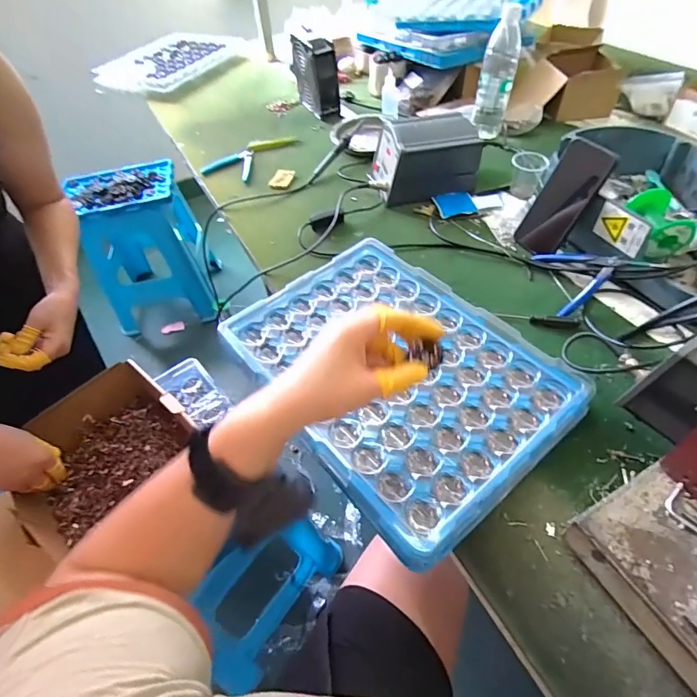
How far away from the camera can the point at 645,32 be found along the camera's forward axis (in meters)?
2.026

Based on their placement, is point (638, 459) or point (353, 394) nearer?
point (353, 394)

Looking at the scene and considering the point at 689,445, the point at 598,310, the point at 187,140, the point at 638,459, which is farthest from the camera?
the point at 187,140

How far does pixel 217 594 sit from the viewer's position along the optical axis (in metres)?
0.709

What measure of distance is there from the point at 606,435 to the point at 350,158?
0.690 metres

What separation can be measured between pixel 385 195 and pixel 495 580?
626 millimetres

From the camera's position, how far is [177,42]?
1.409 meters

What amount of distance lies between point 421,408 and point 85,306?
1482mm

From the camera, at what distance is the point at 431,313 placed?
1.922 feet

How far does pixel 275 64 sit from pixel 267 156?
2.032ft

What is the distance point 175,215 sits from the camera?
5.137ft

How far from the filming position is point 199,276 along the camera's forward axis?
1.699 meters

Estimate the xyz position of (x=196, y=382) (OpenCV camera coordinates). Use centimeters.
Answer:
(-26.7, 6.0, 76.6)

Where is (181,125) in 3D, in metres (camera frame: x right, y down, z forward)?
(-0.392, -0.521, 1.019)

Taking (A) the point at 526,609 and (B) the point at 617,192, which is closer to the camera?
(A) the point at 526,609

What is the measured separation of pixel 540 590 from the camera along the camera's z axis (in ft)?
1.258

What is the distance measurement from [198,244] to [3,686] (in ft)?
5.617

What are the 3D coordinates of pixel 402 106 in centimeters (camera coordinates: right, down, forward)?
(12.5, -56.1, 100.9)

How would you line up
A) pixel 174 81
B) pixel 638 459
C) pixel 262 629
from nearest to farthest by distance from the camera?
pixel 638 459 → pixel 262 629 → pixel 174 81

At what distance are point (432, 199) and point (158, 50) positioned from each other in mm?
1170

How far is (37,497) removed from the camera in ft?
1.969

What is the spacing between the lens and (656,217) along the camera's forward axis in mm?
610

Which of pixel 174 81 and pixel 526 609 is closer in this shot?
pixel 526 609
